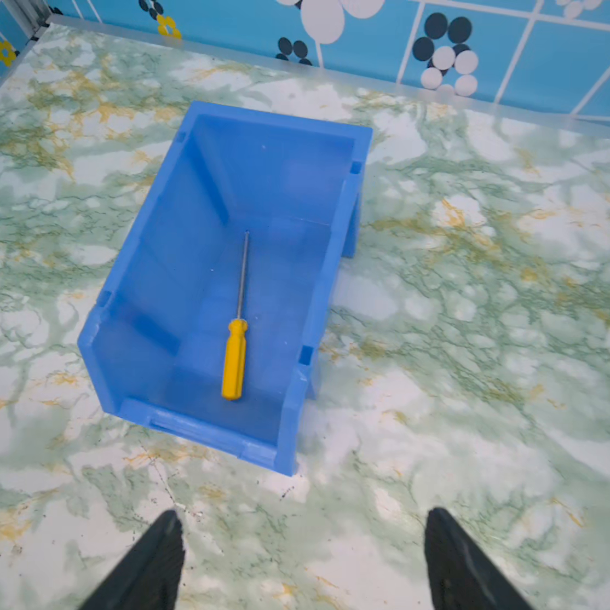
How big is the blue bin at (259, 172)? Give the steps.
True size ~ 24.0 cm
Edges: (178, 435), (265, 113)
Size in the image = sqrt((265 - 178)**2 + (435 - 113)**2) = 334 px
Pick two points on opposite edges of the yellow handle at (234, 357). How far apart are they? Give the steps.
True size ~ 6.9 cm
Edges: (230, 400), (239, 318)
Size in the image = sqrt((239 - 230)**2 + (400 - 318)**2) = 82 px
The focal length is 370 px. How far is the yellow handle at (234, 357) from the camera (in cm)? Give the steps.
Depth = focal length * true size / size in the image = 370 * 6.9 / 82 = 31.1 cm
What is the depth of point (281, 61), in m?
0.482
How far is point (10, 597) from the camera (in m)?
0.291
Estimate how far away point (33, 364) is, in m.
0.355
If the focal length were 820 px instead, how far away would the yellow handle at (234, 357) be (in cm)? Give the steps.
Depth = focal length * true size / size in the image = 820 * 6.9 / 82 = 69.0 cm
